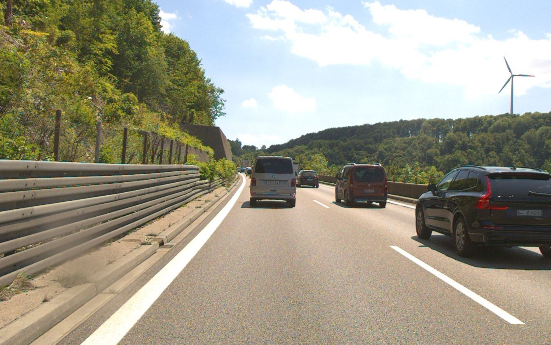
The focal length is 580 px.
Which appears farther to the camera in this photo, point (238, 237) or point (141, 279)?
point (238, 237)

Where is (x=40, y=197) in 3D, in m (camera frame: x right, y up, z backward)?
(-2.82, -0.29, -7.11)

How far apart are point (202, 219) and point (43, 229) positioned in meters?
9.88

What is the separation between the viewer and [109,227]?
10314 millimetres

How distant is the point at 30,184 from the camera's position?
6729 mm

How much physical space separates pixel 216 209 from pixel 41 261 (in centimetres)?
1388

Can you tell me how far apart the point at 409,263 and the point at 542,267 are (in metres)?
2.20

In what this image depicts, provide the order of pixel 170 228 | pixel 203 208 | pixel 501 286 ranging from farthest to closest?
pixel 203 208 → pixel 170 228 → pixel 501 286

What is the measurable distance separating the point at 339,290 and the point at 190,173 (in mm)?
14901

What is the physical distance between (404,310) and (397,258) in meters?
3.90

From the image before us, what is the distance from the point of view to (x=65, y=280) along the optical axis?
703 cm

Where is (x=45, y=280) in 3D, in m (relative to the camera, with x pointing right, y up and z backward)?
(-2.75, -1.23, -7.07)

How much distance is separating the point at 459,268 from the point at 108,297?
5359mm

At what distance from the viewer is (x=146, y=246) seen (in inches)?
413

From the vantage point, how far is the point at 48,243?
28.7ft

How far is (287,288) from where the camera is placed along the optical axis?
749 centimetres

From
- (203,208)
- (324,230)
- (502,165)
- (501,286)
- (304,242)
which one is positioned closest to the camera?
(501,286)

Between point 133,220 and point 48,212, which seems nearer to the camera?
point 48,212

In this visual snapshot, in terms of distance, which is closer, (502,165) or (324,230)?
(502,165)

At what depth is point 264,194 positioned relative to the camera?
73.7 ft

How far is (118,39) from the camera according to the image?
59.5 metres

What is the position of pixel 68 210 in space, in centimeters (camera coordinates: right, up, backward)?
(-283, -49, -804)

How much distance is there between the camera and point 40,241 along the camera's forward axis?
7038 millimetres
